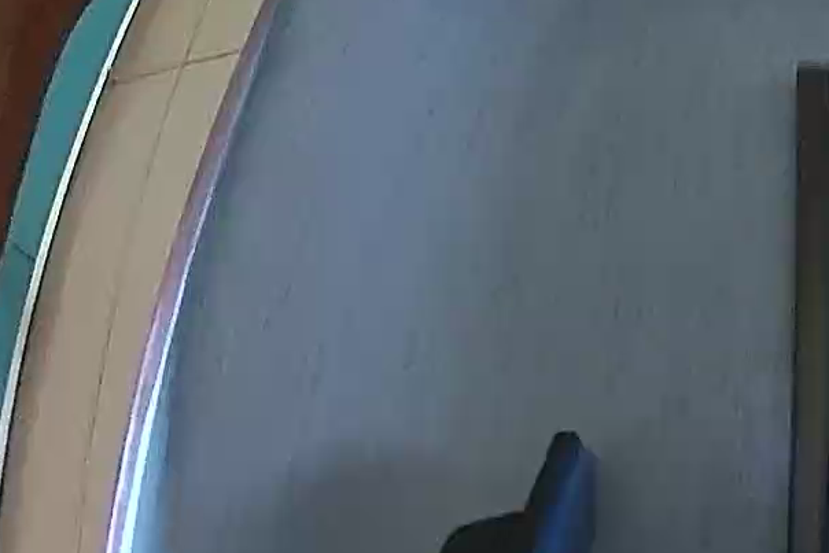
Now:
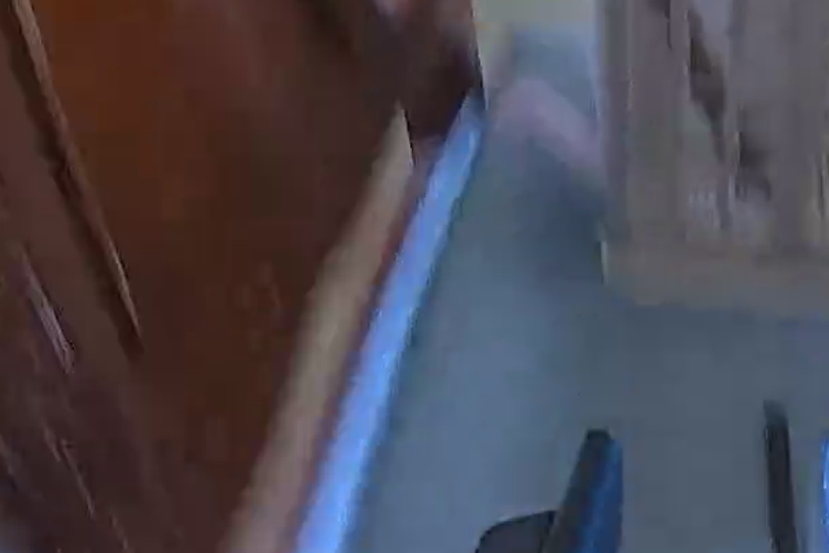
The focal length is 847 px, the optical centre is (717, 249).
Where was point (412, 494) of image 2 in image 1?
[254, 314]
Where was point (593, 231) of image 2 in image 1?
out of view
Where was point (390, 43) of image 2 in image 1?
out of view
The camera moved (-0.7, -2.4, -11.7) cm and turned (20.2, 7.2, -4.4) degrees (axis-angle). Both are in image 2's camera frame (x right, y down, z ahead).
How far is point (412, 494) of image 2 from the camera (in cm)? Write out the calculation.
Same point in image 1: (254, 314)
Lens distortion: too large to triangulate
Depth ≈ 22.2 cm
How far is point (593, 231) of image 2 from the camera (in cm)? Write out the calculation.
Same point in image 1: out of view, so can't triangulate
Depth ≈ 33.2 cm
